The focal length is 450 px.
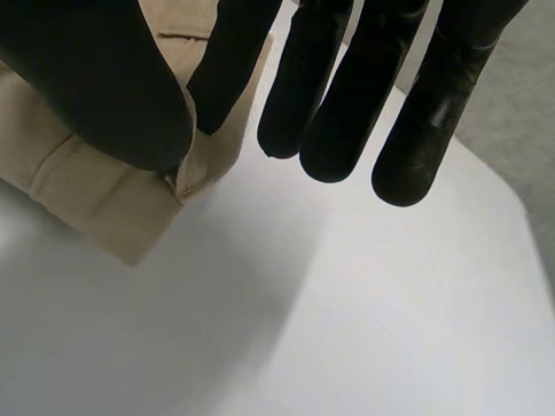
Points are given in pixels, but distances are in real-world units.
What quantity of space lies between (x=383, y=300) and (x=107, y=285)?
159 millimetres

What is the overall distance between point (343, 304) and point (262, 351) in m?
0.065

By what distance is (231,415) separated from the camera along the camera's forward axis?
165mm

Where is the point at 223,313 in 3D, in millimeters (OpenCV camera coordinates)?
(-23, 44, 190)

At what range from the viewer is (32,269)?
0.500ft

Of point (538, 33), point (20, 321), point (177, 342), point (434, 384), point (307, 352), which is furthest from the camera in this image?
point (538, 33)

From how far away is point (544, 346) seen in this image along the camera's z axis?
35.5 cm

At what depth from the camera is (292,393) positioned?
7.39 inches

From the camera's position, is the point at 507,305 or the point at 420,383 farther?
the point at 507,305

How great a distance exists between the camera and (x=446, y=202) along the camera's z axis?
434 millimetres

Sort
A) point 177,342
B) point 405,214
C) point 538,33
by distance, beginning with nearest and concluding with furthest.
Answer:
point 177,342
point 405,214
point 538,33

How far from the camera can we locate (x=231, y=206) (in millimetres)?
236

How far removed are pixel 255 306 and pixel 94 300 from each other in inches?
2.79

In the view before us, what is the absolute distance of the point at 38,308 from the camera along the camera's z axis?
0.146 m

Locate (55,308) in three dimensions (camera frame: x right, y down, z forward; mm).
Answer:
(-74, 34, 149)

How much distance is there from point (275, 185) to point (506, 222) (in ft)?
1.126

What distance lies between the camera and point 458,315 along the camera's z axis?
0.992ft

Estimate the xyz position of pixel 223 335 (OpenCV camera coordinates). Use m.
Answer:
(-0.022, 0.051, 0.183)

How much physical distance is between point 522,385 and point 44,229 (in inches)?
11.79

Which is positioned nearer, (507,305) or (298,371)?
(298,371)

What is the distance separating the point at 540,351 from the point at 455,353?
11.6 cm

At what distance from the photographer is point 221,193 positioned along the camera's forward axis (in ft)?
0.782

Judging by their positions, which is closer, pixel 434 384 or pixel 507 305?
pixel 434 384
